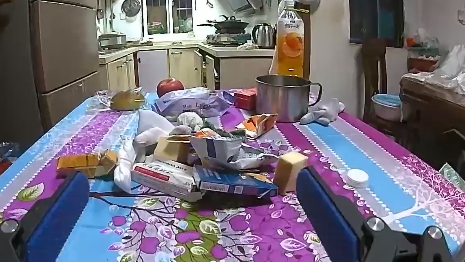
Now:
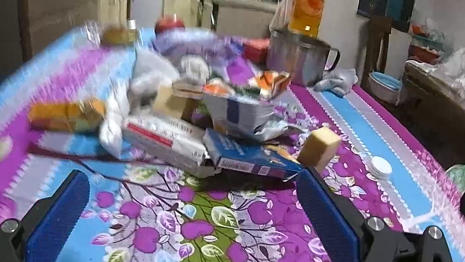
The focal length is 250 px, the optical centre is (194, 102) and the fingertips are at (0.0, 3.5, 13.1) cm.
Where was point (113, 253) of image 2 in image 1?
[124, 255]
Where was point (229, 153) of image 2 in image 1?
[208, 178]
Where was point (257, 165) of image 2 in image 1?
[232, 186]
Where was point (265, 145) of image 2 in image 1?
[244, 173]
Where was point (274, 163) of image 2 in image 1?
[248, 184]
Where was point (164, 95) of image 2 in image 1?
[163, 144]
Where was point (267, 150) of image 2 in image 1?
[244, 176]
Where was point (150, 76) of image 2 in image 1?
[150, 130]
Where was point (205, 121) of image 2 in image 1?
[197, 161]
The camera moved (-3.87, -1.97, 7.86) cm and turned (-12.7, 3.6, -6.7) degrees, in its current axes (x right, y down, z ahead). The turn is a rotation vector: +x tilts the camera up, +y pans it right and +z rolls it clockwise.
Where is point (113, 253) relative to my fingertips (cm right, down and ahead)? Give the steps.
Same point in image 1: (124, 255)
Lens distortion: large, but it has little effect on this depth
With the camera's turn undone = (124, 255) rotated by (12.7, -3.6, 6.7) degrees = (101, 180)
Parallax in y = 180 − 253 = -73 px
Pixels from centre = 180 − 102 = 78 px
Depth = (focal length × move down − pixels from centre × move ahead) ÷ parallax = (250 × (-1.97) − 78 × 7.86) ÷ (-73) = (-492.5 − 613.08) ÷ (-73) = -1105.58 ÷ (-73) = 15.1 cm
Right of the camera ≈ -5.9 cm
Down from the camera ≈ 11.0 cm
Offset = (right, down, depth) − fingertips = (-5.9, 11.0, 15.1) − (0.0, 3.5, 13.1) = (-5.9, 7.5, 2.0) cm
Between the fingers? no
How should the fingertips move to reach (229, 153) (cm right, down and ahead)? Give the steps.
Same point in image 1: (208, 178)
Lens distortion: small
With the camera's turn undone = (208, 178) rotated by (12.7, -3.6, 6.7) degrees = (187, 121)
Parallax in x = 187 − 229 = -42 px
Pixels from centre = 187 − 194 = -7 px
Depth = (focal length × move right − pixels from centre × move ahead) ÷ parallax = (250 × (-3.87) − (-7) × 7.86) ÷ (-42) = (-967.5 − (-55.02)) ÷ (-42) = -912.48 ÷ (-42) = 21.7 cm
Right of the camera = (x − centre x) × depth ÷ focal length = (229 − 194) × 21.7 ÷ 250 = 3.0 cm
Down from the camera = (y − centre y) × depth ÷ focal length = (153 − 102) × 21.7 ÷ 250 = 4.4 cm
Offset = (right, down, depth) − fingertips = (3.0, 4.4, 21.7) − (0.0, 3.5, 13.1) = (3.0, 0.9, 8.6) cm
Between the fingers? no
